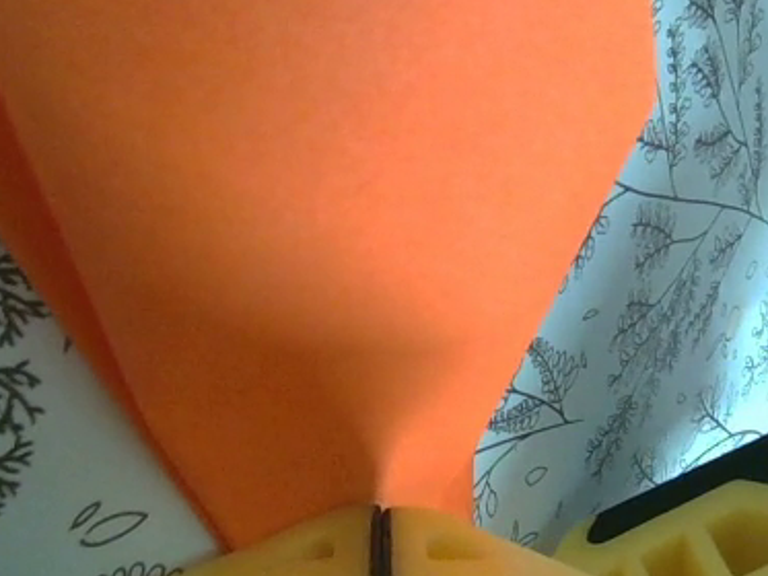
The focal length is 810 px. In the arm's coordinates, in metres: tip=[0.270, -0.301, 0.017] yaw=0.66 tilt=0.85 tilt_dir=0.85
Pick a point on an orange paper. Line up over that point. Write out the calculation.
Orange paper: at (266, 40)
Where the gripper would land: (355, 532)
Gap right in the picture ≈ -0.012 m
Gap up in the picture ≈ 0.058 m
Picture right, in the arm's axes = (cos(yaw), sin(yaw)) = (cos(0.66), sin(0.66)) = (0.790, 0.613)
Picture up, in the arm's axes = (-sin(yaw), cos(yaw)) = (-0.613, 0.790)
Move = gap right · picture right + gap up · picture up = -0.012 · (0.790, 0.613) + 0.058 · (-0.613, 0.790) = (-0.045, 0.038) m
New position = tip + move = (0.270, -0.301) + (-0.045, 0.038) = (0.225, -0.263) m
Length of the move = √((-0.045)² + 0.038²) = 0.059 m
Lined up before the move (within 0.02 m)? 0.059 ≥ 0.02, so no
